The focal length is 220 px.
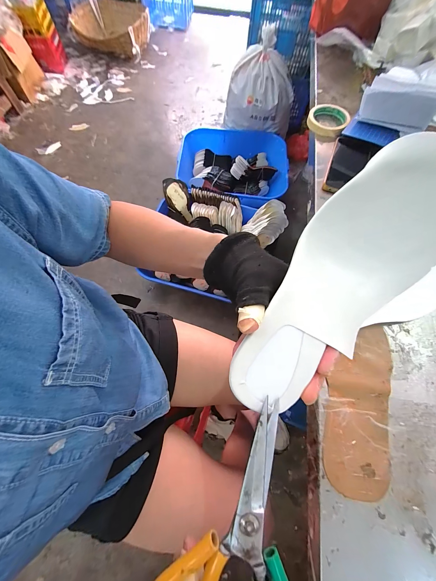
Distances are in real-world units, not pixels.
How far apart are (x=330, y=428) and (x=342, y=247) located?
0.239 m

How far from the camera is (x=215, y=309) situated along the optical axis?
1101mm

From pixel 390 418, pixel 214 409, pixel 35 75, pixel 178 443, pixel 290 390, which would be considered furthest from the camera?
pixel 35 75

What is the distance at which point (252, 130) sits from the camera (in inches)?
51.63

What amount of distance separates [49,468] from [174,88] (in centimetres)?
247.1

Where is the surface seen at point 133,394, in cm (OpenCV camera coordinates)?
(-10.7, 13.2, 27.9)

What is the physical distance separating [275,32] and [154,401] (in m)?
1.636

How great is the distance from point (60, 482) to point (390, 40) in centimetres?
101.5

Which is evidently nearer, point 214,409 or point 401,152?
point 401,152

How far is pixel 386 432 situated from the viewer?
0.283 m

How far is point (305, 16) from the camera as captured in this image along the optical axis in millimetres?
1091

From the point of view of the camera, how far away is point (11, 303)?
0.141 metres

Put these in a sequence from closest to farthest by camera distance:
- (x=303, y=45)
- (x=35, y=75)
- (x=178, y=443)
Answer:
(x=178, y=443), (x=303, y=45), (x=35, y=75)

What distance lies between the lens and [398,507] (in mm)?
255

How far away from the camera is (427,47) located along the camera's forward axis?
1.771 feet

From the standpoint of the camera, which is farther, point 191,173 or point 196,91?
point 196,91

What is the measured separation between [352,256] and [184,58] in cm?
276.1

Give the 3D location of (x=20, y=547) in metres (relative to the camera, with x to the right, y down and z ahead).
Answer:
(-0.132, 0.172, 0.147)

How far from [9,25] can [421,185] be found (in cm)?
251.9

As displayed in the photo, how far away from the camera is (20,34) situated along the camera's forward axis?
1.476 meters

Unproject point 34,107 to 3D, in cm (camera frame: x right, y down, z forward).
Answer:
(-135.2, -134.6, 162.6)

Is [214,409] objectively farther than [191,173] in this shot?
No

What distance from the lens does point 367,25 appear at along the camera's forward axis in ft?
2.028
